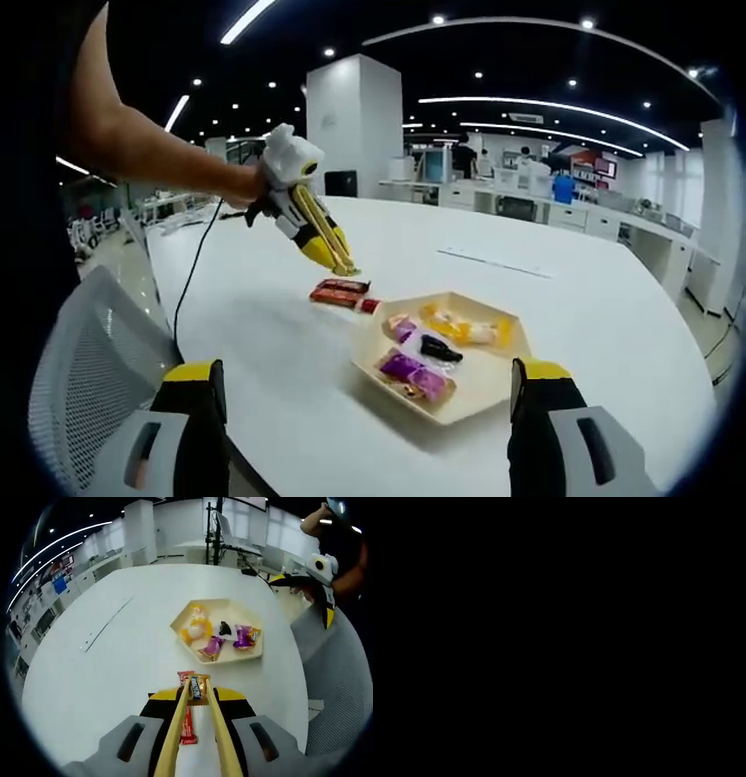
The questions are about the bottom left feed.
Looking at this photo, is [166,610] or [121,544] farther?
[121,544]

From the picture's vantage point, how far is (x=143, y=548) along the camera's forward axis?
9.650 ft

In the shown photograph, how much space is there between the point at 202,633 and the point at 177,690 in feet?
0.56

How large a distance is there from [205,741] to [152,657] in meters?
0.19

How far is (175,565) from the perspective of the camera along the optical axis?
70.8 cm

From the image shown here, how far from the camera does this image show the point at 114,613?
1.181 feet

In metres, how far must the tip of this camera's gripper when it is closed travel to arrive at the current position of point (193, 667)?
0.11

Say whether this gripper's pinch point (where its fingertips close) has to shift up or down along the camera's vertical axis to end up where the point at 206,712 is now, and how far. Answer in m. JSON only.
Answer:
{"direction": "down", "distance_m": 0.076}

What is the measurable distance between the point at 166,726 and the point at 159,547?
5.14m

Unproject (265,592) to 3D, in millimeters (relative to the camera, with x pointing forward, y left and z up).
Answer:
(453, -301, 187)

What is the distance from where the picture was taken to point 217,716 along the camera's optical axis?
0.06 meters

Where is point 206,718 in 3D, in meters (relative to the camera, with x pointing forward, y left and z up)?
(0.167, -0.017, -0.134)

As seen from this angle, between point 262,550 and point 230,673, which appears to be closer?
point 230,673

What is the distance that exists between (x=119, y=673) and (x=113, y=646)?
0.285 ft

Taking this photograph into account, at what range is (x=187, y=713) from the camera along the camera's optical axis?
0.16 meters

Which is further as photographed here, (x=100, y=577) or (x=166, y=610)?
(x=100, y=577)

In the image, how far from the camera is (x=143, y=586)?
49.2cm

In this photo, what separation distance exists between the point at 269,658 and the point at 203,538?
451.1 cm

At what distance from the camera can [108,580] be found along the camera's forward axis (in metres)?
0.66

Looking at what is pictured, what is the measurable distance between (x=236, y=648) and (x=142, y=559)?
431.2 centimetres

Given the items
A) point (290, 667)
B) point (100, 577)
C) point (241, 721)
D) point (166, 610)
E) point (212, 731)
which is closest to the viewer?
point (241, 721)

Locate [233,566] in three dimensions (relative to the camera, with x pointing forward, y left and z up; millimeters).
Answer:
(2243, -816, 1473)

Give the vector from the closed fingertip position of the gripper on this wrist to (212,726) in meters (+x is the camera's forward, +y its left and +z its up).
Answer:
(0.032, -0.029, -0.095)

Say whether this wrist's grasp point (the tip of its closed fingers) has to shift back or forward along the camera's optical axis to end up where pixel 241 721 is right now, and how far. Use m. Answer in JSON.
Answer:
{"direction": "back", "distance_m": 0.070}

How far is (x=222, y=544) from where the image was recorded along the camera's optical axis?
62.5 cm

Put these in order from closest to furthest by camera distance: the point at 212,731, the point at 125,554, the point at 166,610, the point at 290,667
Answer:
the point at 212,731
the point at 290,667
the point at 166,610
the point at 125,554

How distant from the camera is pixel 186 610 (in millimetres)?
311
